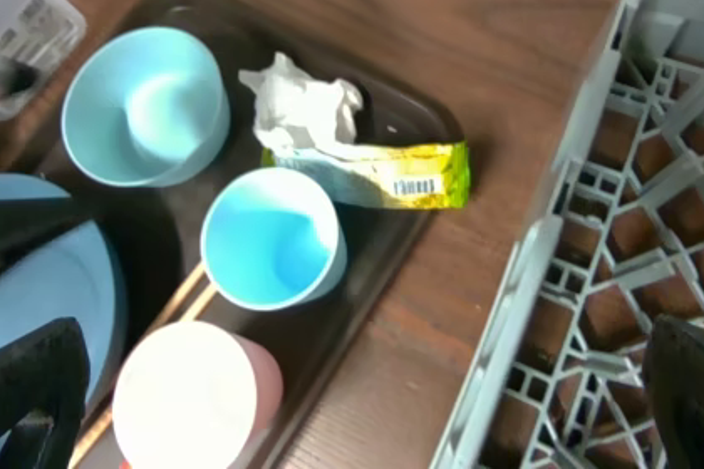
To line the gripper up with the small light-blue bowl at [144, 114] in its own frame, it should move 17.9 centimeters left and 7.1 centimeters down.
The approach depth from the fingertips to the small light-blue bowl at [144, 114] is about 33.3 centimeters.
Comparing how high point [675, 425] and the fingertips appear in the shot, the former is lower.
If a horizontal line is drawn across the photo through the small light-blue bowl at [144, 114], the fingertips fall below it.
